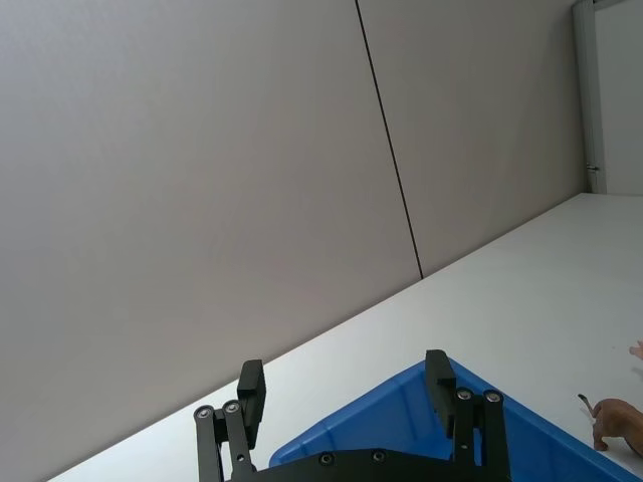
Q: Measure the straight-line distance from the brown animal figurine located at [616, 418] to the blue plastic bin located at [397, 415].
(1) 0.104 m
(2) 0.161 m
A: 2
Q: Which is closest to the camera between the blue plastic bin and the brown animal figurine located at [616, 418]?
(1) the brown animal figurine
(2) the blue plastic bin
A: 1
